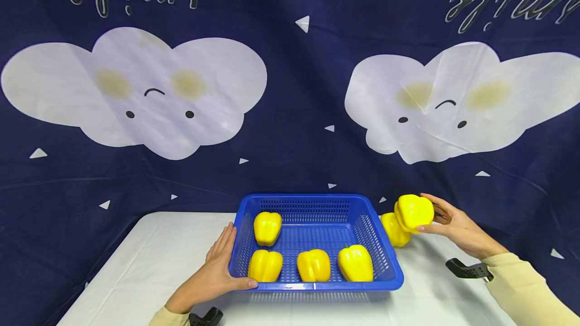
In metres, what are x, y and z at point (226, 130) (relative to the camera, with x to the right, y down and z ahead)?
(-0.138, -0.082, 0.475)

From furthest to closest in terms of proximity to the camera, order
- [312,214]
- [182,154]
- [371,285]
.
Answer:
[312,214] → [182,154] → [371,285]

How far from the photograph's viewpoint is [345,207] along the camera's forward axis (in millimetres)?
607

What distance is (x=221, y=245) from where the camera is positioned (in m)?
0.448

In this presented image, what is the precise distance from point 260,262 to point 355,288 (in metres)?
0.197

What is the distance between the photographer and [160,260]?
1.754 feet

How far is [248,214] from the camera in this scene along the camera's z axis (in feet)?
1.861

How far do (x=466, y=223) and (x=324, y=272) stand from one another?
0.989 ft

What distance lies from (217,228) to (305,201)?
0.902 ft

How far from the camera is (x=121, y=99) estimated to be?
436 millimetres

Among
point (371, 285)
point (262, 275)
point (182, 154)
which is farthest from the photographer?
point (182, 154)

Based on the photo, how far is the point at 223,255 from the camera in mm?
420

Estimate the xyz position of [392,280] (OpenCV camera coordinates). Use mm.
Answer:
(195, 243, 399)

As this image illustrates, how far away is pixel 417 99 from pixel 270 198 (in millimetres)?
432

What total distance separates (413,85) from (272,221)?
462mm

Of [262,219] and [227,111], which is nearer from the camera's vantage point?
[227,111]

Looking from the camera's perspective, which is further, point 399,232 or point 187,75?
point 399,232

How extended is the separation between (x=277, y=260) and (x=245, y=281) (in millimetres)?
115

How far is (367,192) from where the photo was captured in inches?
24.51

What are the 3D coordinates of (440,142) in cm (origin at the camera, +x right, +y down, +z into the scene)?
(34.4, -5.2, 48.4)

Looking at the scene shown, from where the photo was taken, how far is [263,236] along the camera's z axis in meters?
0.536

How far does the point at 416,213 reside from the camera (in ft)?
1.545

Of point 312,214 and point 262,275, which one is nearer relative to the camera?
point 262,275
